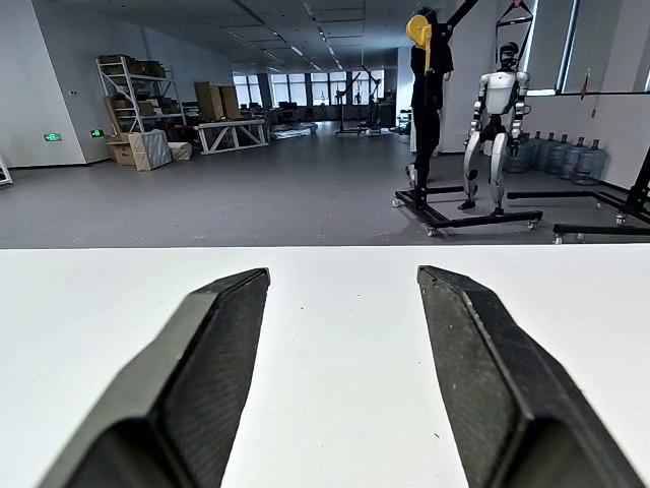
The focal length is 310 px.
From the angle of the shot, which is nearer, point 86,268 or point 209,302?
point 209,302

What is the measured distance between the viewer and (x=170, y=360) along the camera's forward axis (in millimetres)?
56

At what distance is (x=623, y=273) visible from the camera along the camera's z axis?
13.67 inches

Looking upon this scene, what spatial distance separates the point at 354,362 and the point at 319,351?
0.107 ft

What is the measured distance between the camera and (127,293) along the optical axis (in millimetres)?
358

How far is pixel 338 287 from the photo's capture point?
0.349m

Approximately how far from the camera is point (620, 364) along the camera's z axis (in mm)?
235

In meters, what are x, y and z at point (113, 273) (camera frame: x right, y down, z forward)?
(-0.292, 0.020, 0.400)

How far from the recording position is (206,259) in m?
0.428

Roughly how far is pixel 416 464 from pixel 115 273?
41.3 centimetres

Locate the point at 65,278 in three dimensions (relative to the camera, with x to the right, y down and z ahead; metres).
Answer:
(-0.352, 0.025, 0.397)

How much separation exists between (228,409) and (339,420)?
0.156m

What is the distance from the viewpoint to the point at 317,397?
22.1 cm

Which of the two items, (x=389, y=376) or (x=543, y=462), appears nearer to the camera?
(x=543, y=462)

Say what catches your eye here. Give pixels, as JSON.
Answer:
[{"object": "stand", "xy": [477, 221]}]

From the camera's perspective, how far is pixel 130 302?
34.0 centimetres

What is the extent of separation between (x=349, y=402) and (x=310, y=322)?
9.5 cm

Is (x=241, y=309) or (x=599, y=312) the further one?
(x=599, y=312)
